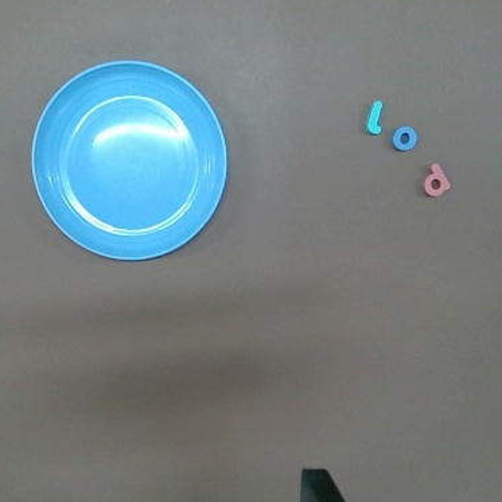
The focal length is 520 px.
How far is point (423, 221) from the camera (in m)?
0.57
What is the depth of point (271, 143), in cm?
55.3
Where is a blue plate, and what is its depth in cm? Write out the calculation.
Position in the image: (128, 150)
Opposite edges: (129, 61), (129, 259)
Apparent size = 259 − 61 = 198 px
Actual size ≈ 19.9 cm
Depth = focal length × actual size ÷ apparent size = 520 × 19.9 ÷ 198 = 52.3 cm
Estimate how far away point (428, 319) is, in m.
0.59
